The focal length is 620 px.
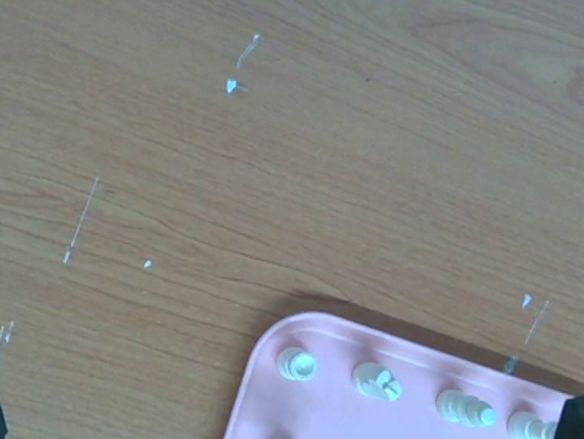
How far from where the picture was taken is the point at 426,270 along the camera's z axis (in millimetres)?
347

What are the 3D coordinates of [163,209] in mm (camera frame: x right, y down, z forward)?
(-67, -5, 322)

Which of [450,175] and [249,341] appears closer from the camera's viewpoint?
[249,341]

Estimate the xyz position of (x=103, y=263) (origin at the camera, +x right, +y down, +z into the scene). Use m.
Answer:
(-0.095, 0.022, 0.312)

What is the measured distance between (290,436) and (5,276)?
16.3 cm

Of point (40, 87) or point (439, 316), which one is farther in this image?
point (439, 316)

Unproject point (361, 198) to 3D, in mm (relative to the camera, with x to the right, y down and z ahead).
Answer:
(39, -12, 346)

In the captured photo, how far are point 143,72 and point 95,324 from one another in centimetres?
13.5

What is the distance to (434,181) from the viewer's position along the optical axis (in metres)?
0.356

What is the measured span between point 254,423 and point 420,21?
0.249 meters

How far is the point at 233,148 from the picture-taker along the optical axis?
0.335 meters

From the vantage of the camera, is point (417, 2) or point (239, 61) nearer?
point (239, 61)

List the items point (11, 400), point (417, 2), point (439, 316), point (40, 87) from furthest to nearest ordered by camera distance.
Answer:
point (417, 2) > point (439, 316) > point (40, 87) > point (11, 400)

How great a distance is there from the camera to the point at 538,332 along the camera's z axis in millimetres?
354

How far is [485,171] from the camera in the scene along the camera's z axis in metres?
0.364

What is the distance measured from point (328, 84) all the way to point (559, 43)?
0.155m

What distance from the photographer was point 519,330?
1.155ft

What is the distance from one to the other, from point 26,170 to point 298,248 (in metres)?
0.146

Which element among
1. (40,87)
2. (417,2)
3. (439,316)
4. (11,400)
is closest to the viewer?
(11,400)

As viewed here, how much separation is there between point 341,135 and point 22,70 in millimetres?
174

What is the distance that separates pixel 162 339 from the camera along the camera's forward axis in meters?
0.312

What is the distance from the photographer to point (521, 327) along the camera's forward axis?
0.353 metres

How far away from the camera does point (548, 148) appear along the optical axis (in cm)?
37.5
